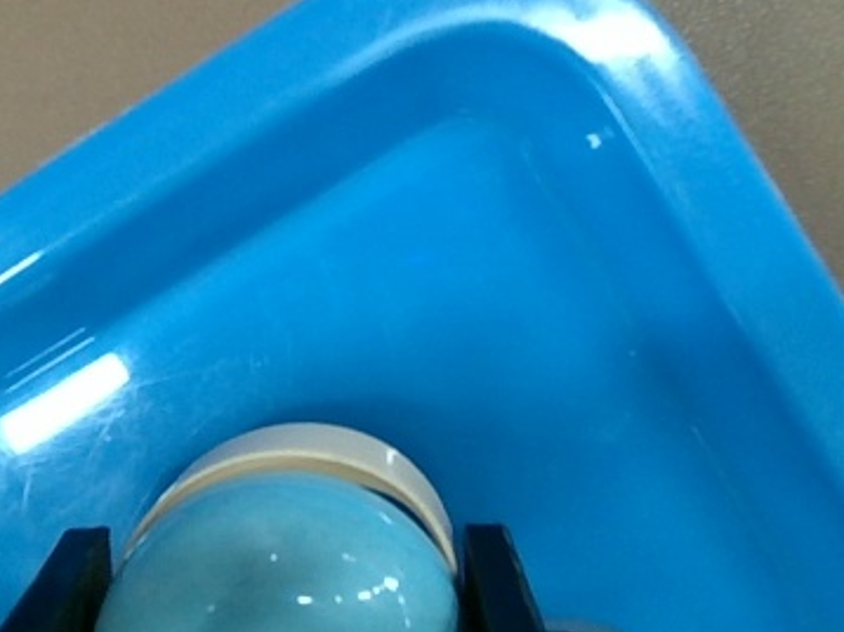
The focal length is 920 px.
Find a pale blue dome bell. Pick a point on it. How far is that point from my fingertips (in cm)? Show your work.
Where the fingertips would meet: at (284, 564), depth ≈ 16.4 cm
Pale blue dome bell: at (281, 609), depth ≈ 12.8 cm
Forward = object depth - fingertip depth = 12.8 - 16.4 = -3.6 cm
Right of the fingertips ≈ 0.2 cm
Down from the fingertips ≈ -0.7 cm
Straight-line distance = √(forward² + right² + down²) = √((-3.6)² + 0.2² + (-0.7)²) = 3.7 cm
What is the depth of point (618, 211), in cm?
14.6
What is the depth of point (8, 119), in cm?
17.6
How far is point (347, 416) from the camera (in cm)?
16.6
